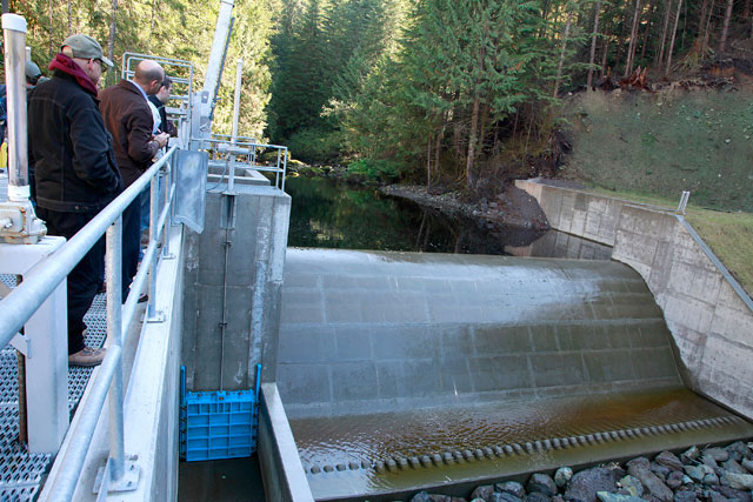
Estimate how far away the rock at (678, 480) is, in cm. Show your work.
Endpoints: (670, 488), (687, 475)
Physical span ≈ 30.1 cm
Span in the image = √((687 − 670)² + (488 − 475)²) = 21 px
Focal length ≈ 550 px
Depth = focal length × physical span ÷ span in the image = 550 × 30.1 ÷ 21 = 788.3 cm
